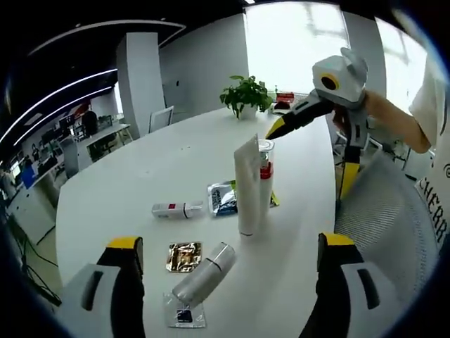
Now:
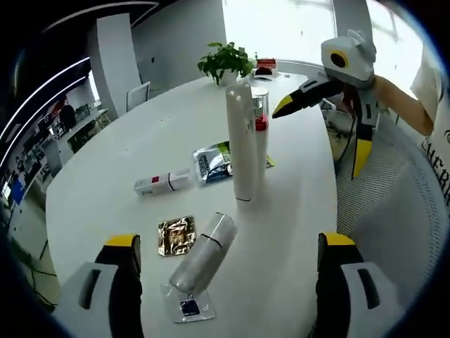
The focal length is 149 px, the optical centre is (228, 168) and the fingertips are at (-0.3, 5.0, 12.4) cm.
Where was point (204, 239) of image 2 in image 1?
[208, 262]
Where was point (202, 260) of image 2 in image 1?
[202, 278]
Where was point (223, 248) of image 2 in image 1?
[223, 271]
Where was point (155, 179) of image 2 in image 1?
[172, 206]
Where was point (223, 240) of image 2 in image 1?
[223, 265]
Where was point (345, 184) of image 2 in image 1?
[343, 224]
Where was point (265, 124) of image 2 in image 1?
[270, 173]
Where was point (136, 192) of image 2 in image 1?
[152, 214]
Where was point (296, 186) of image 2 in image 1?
[296, 224]
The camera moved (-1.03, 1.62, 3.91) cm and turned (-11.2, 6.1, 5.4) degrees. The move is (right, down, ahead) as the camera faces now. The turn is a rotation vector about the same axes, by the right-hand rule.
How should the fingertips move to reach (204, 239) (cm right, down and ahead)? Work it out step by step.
Match in image 1: (208, 262)
Lens distortion: too large to triangulate
Depth by eye ≈ 17.2 cm
Right of the camera ≈ -3.0 cm
Down from the camera ≈ 9.1 cm
From the fingertips = (right, down, depth) - fingertips = (-3.0, 9.1, 17.2) - (-0.3, 5.0, 12.4) = (-2.7, 4.1, 4.8) cm
Between the fingers? no
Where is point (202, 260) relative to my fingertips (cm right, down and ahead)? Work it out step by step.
Match in image 1: (202, 278)
Lens distortion: too large to triangulate
Depth by eye ≈ 15.4 cm
Right of the camera ≈ -3.2 cm
Down from the camera ≈ 11.1 cm
From the fingertips = (right, down, depth) - fingertips = (-3.2, 11.1, 15.4) - (-0.3, 5.0, 12.4) = (-2.9, 6.1, 3.0) cm
Between the fingers? no
